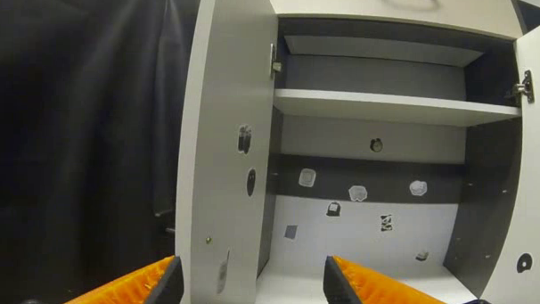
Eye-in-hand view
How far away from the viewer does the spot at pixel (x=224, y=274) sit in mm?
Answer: 310 millimetres
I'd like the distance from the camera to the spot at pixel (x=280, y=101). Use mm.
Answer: 544 millimetres
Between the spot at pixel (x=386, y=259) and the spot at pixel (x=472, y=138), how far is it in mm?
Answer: 433 millimetres
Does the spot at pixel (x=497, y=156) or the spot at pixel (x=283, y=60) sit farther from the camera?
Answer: The spot at pixel (x=283, y=60)
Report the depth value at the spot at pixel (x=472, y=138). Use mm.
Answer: 590 millimetres
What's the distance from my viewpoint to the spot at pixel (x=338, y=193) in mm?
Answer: 720 millimetres
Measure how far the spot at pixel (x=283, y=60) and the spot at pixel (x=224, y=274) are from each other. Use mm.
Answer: 559 millimetres
